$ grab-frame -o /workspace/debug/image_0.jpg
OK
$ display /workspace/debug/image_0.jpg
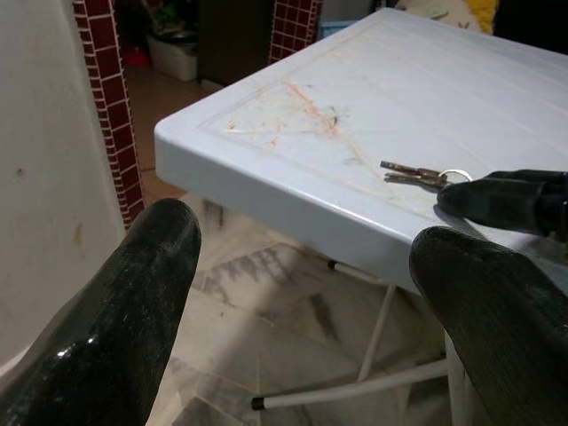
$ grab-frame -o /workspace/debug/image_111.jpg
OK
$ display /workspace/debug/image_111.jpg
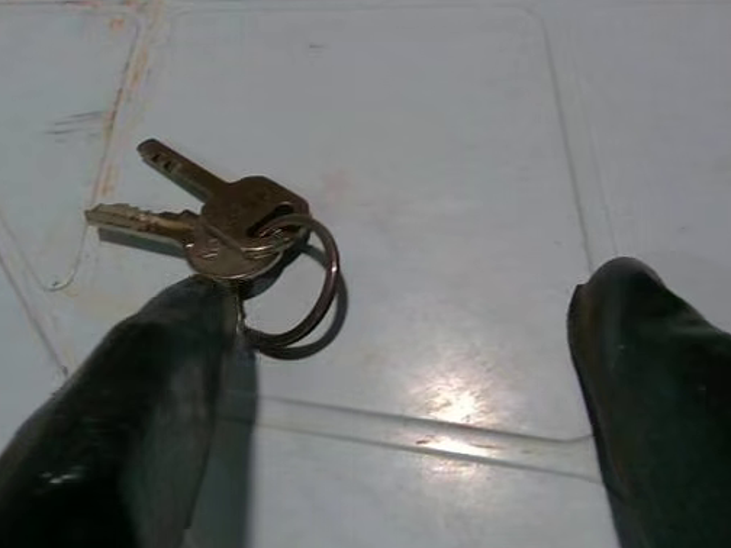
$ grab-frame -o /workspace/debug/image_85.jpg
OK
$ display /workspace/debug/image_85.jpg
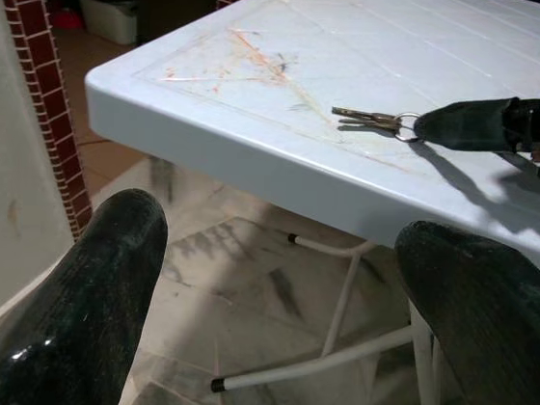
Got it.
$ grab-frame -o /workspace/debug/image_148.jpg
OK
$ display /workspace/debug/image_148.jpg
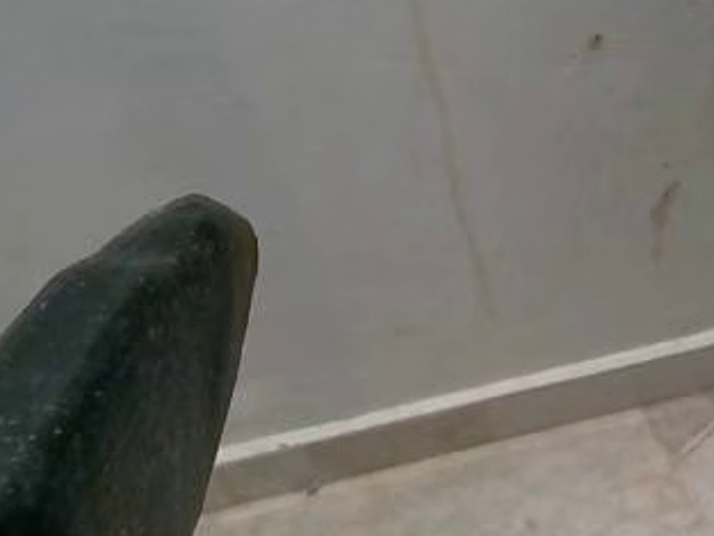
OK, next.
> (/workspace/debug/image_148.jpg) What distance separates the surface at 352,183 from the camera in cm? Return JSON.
{"value_cm": 75.1}
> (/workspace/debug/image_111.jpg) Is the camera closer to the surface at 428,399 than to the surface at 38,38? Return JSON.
{"value": true}
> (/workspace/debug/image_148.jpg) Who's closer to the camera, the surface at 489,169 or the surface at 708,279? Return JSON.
{"value": "surface at 489,169"}
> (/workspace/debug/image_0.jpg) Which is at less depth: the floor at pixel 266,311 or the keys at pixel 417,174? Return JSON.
{"value": "keys"}
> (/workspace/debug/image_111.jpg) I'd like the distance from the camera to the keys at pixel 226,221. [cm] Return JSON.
{"value_cm": 11.8}
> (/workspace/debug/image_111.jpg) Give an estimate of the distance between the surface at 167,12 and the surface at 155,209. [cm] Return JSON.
{"value_cm": 6.8}
